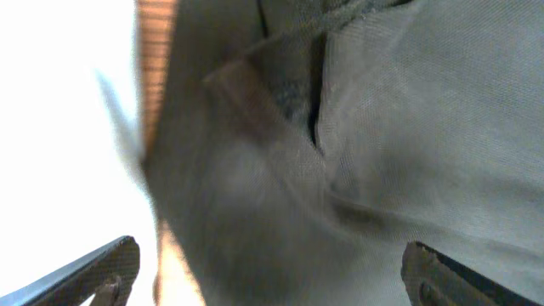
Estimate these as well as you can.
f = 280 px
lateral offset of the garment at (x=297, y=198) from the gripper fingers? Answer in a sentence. It's 0.5 inches right.
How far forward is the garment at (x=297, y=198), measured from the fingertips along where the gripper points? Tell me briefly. 1.1 inches from the fingertips.
